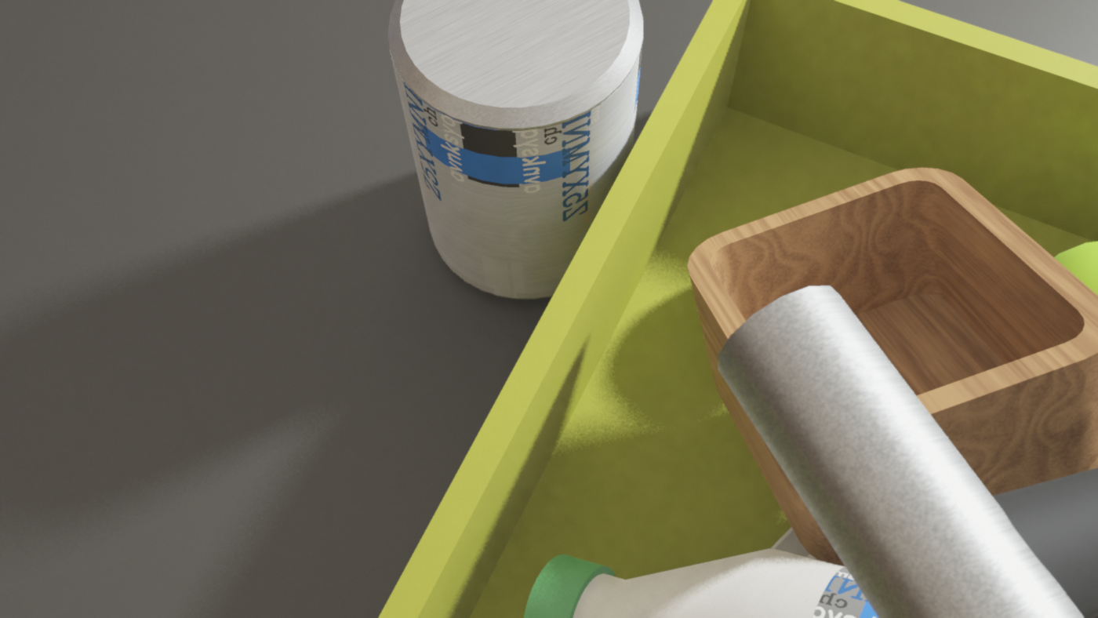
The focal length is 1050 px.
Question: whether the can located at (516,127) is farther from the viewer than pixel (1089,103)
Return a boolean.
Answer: False

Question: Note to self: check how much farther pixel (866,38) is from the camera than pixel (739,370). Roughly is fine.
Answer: Around 16 cm

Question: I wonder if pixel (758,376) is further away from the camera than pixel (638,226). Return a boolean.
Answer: False

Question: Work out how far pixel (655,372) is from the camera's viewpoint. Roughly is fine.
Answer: Around 37 cm

